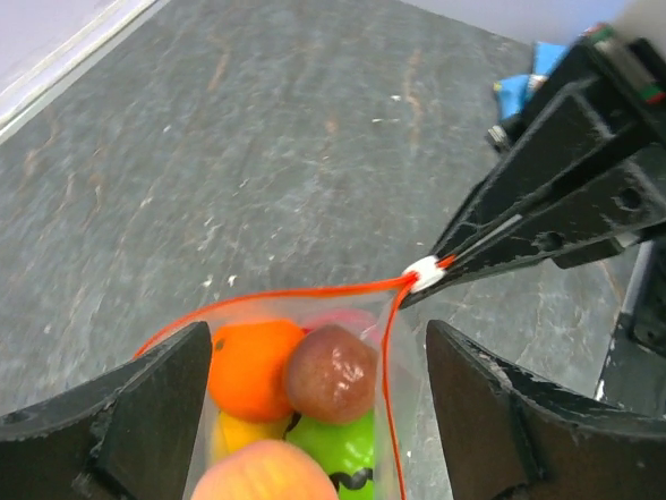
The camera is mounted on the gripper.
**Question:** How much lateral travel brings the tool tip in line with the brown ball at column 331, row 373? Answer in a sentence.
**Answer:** With respect to the gripper tips, the lateral displacement of the brown ball at column 331, row 373 is 0.7 centimeters right.

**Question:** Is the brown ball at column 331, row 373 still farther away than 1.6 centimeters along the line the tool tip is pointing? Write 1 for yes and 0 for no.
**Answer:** 1

